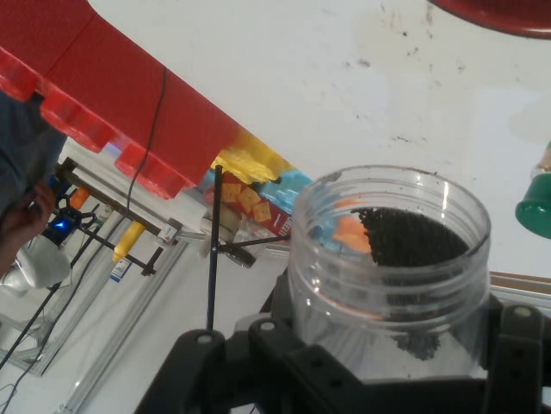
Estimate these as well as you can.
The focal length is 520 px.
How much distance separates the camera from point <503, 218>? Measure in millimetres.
Its depth is about 526mm.

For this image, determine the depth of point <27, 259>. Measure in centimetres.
135.8cm, roughly.

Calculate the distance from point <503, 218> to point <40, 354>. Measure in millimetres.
Looks like 3199mm.

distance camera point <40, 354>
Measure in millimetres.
Roughly 3133mm.

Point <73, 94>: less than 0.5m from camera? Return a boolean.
false

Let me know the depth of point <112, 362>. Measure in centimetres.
Maybe 256.0cm.

